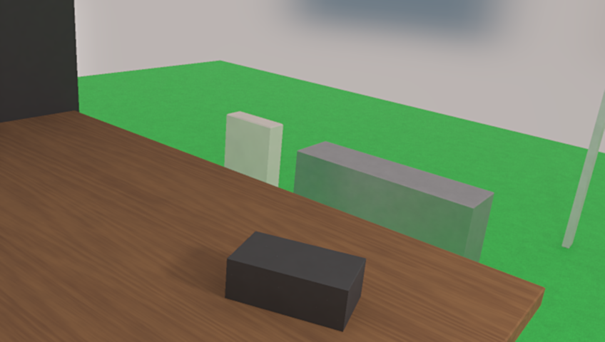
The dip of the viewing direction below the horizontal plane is 20 degrees.
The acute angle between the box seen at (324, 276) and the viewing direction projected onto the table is 72 degrees.
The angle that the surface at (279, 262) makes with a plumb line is 90 degrees.
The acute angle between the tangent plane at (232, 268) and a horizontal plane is 90 degrees.
